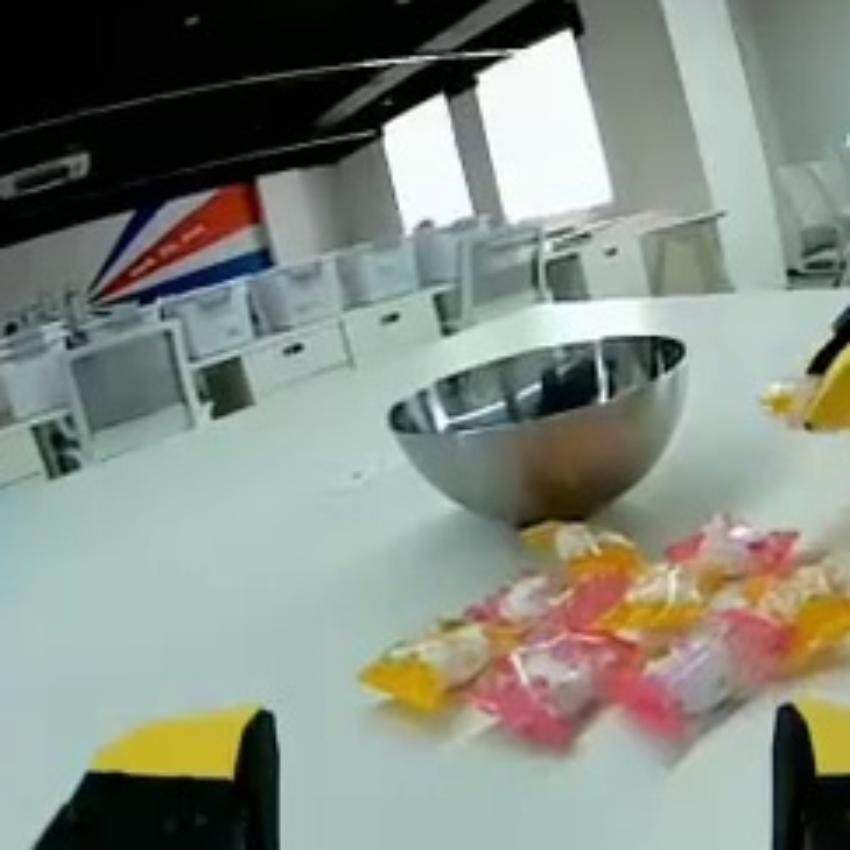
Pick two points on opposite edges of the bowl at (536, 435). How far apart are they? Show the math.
Real size ≈ 15.9 cm
Opposite edges: (408, 454), (678, 416)
Size in pixels = √((678 - 408)² + (454 - 416)²) = 273 px
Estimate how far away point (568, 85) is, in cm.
507.5
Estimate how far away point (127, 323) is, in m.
2.215
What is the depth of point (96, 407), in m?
2.150
